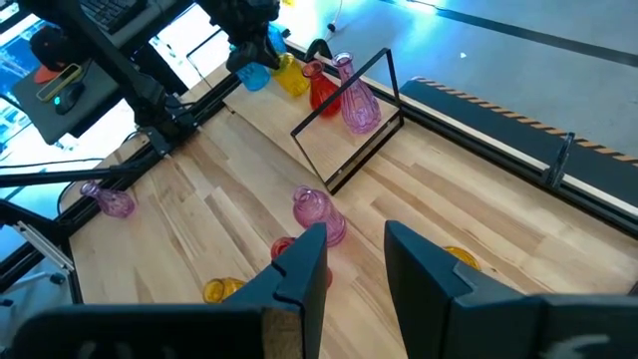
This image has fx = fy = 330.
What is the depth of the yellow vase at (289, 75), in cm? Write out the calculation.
Actual span ~ 5.5 cm
Edges: (280, 84), (300, 66)
Span in the image = sqrt((300 - 280)**2 + (84 - 66)**2) = 27 px
Depth = focal length * actual span / span in the image = 330 * 5.5 / 27 = 67.2 cm
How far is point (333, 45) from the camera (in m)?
2.33
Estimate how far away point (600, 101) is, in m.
1.44
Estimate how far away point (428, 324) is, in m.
0.07
